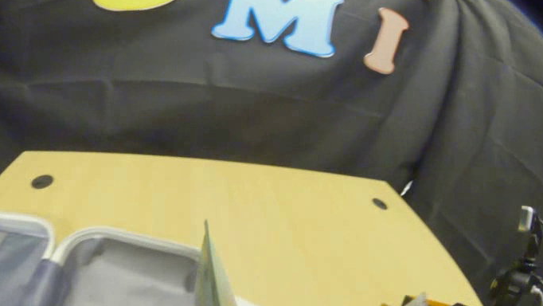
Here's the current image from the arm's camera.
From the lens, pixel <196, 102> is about 81 cm away.
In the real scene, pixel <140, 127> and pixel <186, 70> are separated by 27 cm, point to point.
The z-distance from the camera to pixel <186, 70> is 76 cm.
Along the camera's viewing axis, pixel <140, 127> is 80 cm out.
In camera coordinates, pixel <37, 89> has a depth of 60 cm.
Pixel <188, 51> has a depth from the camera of 73 cm.
